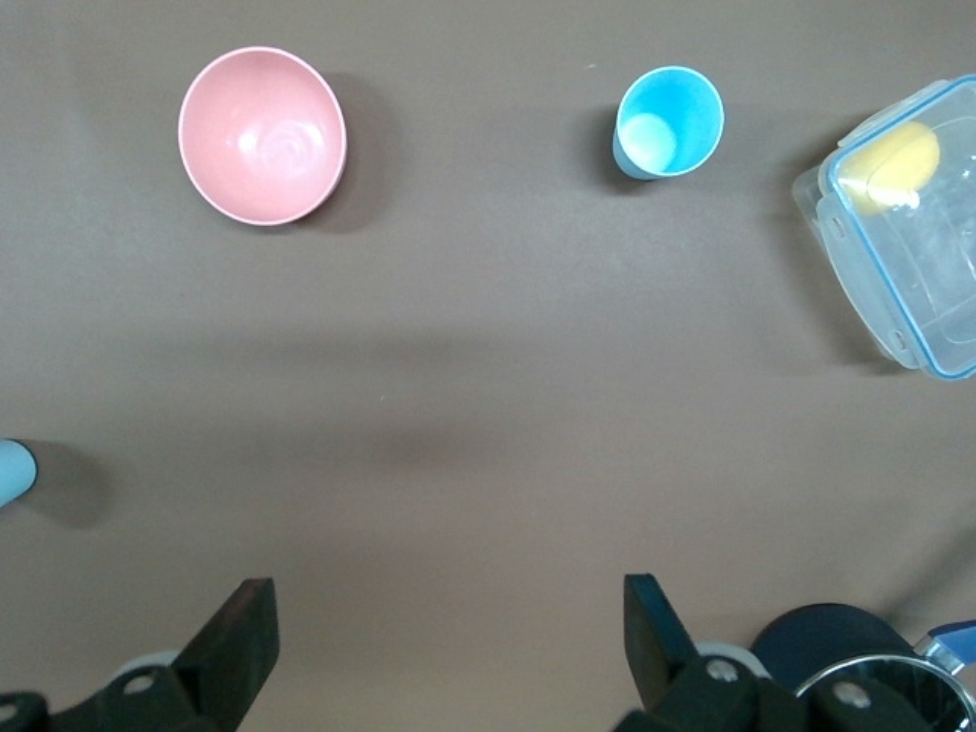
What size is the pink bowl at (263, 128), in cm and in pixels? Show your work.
Real span ≈ 13.4 cm
Edge pixels: (262, 48), (262, 224)
Apparent span = 224 - 48 = 176 px
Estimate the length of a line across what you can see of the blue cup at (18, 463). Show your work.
Real span ≈ 5.0 cm
Edge pixels: (18, 443), (18, 496)
Apparent span = 496 - 443 = 53 px
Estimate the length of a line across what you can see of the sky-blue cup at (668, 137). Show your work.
Real span ≈ 8.6 cm
Edge pixels: (668, 67), (668, 176)
Apparent span = 176 - 67 = 109 px
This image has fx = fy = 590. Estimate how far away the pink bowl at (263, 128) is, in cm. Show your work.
Distance from the camera = focal length × real span / apparent span = 590 × 13.4 / 176 = 44.9 cm
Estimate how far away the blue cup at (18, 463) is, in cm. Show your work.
Distance from the camera = focal length × real span / apparent span = 590 × 5.0 / 53 = 55.7 cm
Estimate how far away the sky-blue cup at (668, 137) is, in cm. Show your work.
Distance from the camera = focal length × real span / apparent span = 590 × 8.6 / 109 = 46.6 cm
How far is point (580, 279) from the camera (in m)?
0.522
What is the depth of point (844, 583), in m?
0.560
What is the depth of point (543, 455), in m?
0.547
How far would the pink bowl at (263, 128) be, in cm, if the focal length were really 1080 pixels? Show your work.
Distance from the camera = focal length × real span / apparent span = 1080 × 13.4 / 176 = 82.2 cm
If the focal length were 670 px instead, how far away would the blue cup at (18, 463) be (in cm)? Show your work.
Distance from the camera = focal length × real span / apparent span = 670 × 5.0 / 53 = 63.2 cm
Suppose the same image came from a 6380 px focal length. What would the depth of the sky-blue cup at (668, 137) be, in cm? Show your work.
Distance from the camera = focal length × real span / apparent span = 6380 × 8.6 / 109 = 503.4 cm
